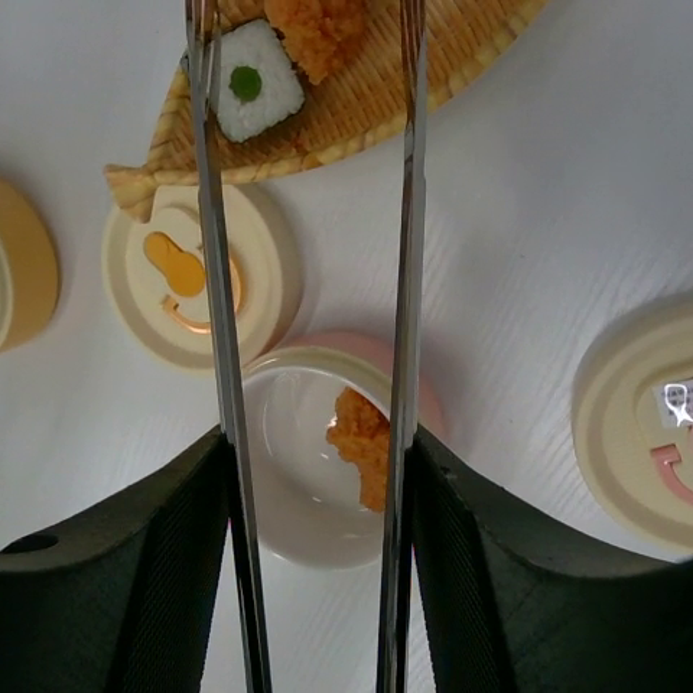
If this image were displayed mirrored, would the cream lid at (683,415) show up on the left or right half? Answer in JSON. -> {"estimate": "left"}
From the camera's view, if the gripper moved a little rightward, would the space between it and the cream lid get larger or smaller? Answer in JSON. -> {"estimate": "smaller"}
